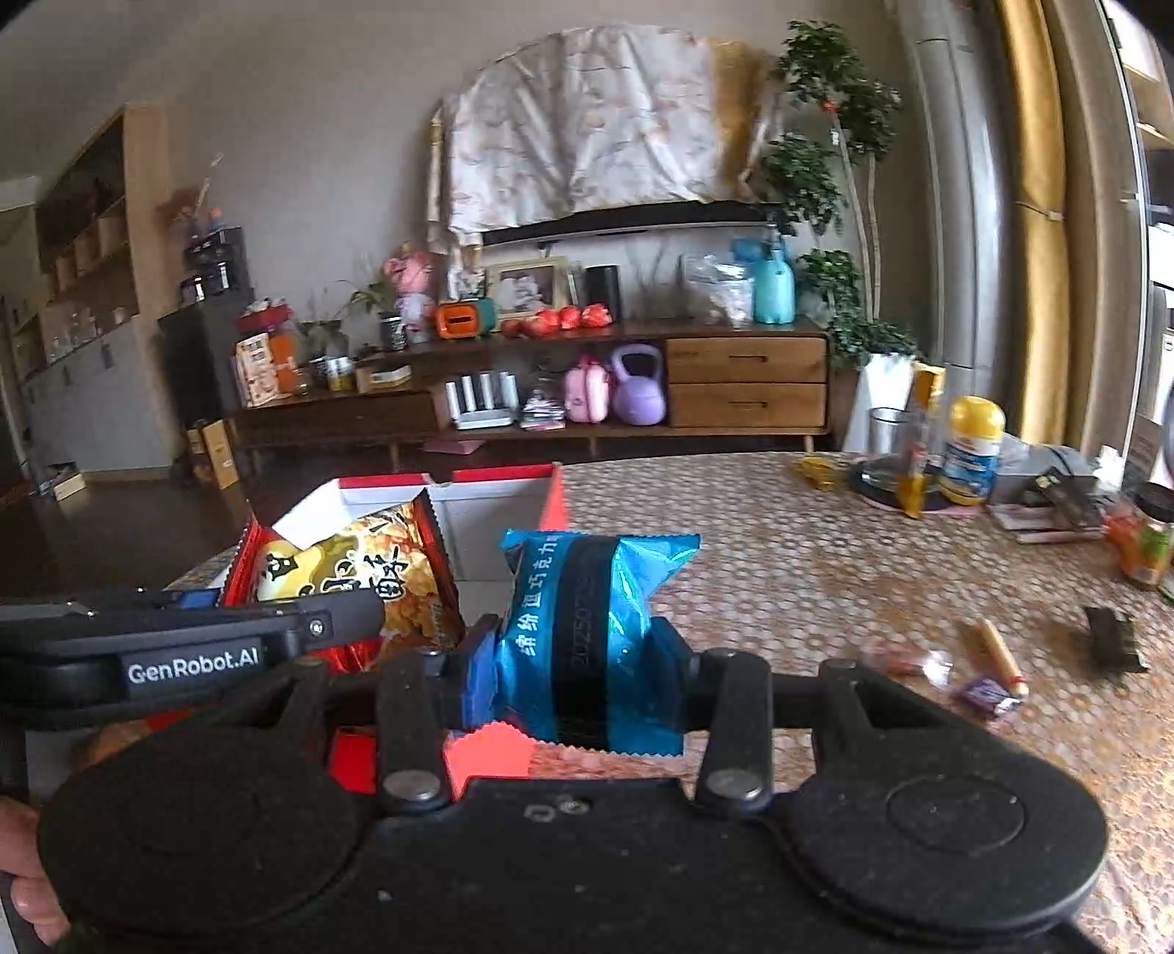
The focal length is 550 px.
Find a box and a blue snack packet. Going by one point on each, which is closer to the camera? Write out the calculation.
Box: pixel (218, 445), depth ~ 212.5 cm
Blue snack packet: pixel (580, 667), depth ~ 11.7 cm
Comparison: 11.7 < 212.5
Closer to the camera: blue snack packet
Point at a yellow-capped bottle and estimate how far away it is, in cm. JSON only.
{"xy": [976, 419], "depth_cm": 43.7}
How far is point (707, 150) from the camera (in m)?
1.479
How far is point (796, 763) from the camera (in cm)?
26.3
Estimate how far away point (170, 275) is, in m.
2.155
